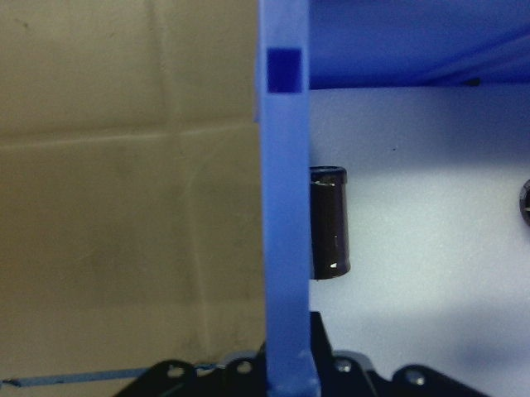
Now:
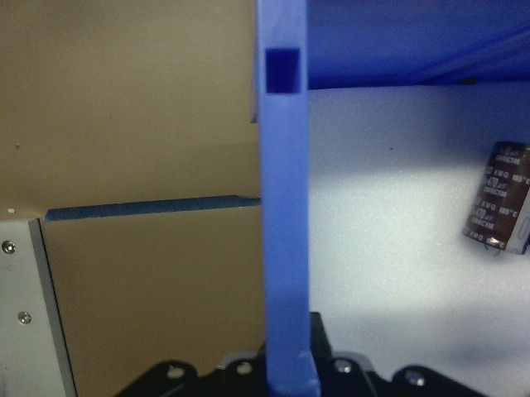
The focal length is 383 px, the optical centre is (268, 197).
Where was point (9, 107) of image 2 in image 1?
out of view
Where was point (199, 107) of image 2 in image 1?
out of view
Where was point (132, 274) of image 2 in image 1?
out of view
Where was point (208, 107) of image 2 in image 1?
out of view
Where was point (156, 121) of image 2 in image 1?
out of view
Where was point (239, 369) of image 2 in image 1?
on the gripper
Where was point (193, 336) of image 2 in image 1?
out of view
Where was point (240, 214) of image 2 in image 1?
out of view
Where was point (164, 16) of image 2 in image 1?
out of view
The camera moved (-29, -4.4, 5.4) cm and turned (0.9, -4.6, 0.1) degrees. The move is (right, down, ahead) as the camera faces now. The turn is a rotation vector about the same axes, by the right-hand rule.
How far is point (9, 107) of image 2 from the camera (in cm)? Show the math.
Match in image 1: out of view, so can't triangulate
Estimated depth ≈ 29.4 cm
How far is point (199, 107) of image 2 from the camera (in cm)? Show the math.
Match in image 1: out of view, so can't triangulate
Estimated depth ≈ 29.0 cm
